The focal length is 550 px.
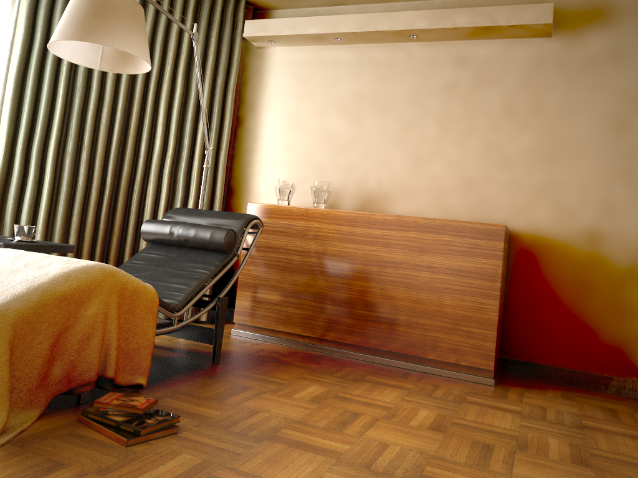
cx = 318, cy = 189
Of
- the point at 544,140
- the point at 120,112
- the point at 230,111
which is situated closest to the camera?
the point at 544,140

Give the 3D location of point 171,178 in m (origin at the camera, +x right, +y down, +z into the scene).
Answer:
(-1.08, -0.08, 4.00)

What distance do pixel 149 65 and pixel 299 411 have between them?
1.72 metres

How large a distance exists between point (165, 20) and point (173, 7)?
0.47 feet

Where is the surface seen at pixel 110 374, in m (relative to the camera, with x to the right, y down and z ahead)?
(-0.78, 0.69, 2.06)

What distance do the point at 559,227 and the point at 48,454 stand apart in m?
2.97

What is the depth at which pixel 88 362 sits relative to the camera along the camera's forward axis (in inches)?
78.4

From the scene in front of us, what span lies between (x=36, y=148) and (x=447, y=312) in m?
2.81

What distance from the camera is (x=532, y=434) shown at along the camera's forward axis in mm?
2262

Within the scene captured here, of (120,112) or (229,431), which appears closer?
(229,431)

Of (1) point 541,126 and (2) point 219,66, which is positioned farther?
(2) point 219,66

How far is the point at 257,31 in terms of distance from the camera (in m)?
4.15

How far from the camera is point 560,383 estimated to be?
10.8 feet

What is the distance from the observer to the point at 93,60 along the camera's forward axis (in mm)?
2725

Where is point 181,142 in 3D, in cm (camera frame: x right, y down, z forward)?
(-101, -34, 406)

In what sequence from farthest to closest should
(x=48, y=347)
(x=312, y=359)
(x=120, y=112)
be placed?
(x=120, y=112)
(x=312, y=359)
(x=48, y=347)

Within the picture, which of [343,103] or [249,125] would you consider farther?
[249,125]

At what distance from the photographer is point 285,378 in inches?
107

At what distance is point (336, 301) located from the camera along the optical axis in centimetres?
343

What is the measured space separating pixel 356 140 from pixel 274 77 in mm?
877

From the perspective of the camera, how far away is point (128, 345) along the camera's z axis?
2.21 m

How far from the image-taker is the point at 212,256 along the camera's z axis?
297 cm

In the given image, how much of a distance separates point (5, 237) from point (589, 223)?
3.35 m
